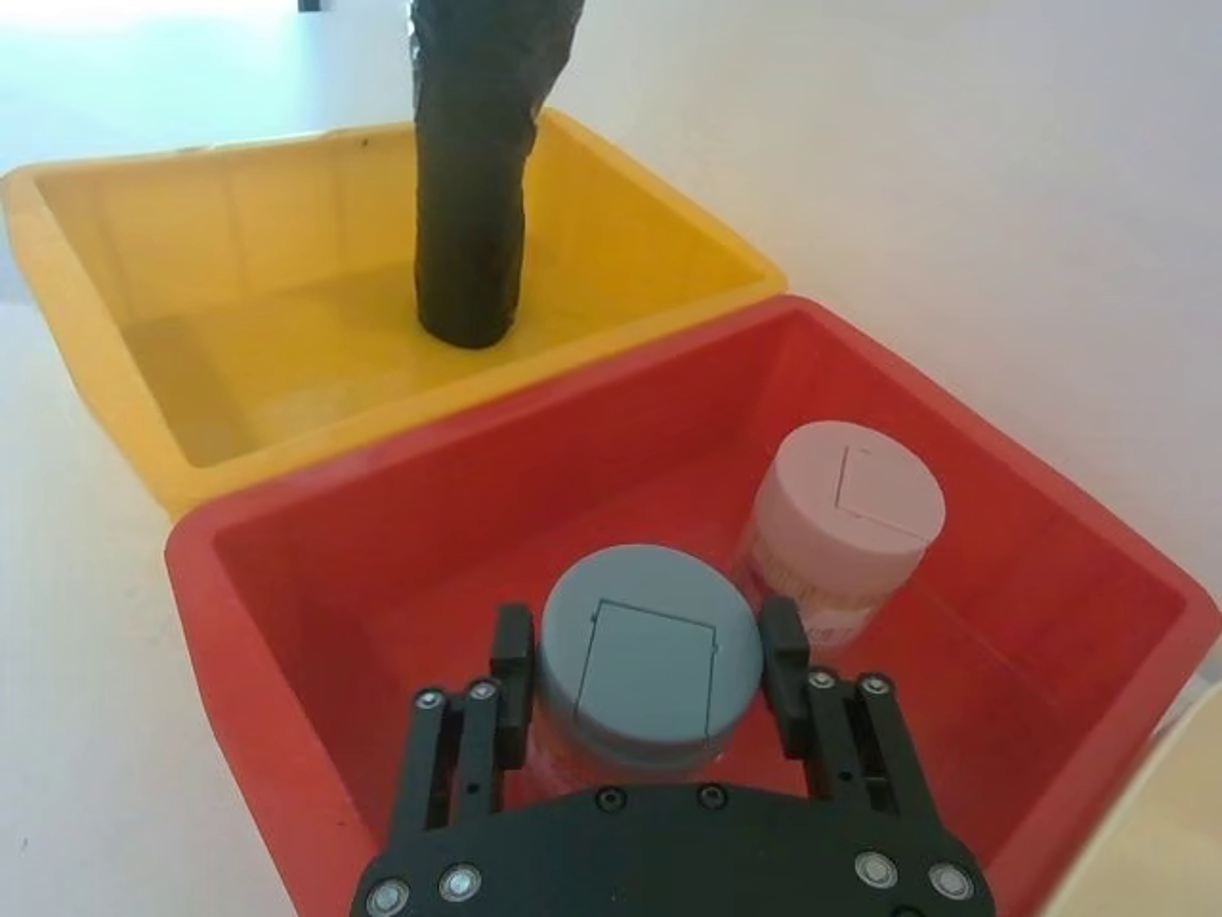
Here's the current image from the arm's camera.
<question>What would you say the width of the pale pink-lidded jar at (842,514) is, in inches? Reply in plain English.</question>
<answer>Roughly 2 in.</answer>
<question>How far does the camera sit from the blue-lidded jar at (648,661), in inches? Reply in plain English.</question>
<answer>6 in, roughly.</answer>
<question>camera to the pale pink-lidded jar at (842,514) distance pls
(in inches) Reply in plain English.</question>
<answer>Roughly 8 in.</answer>
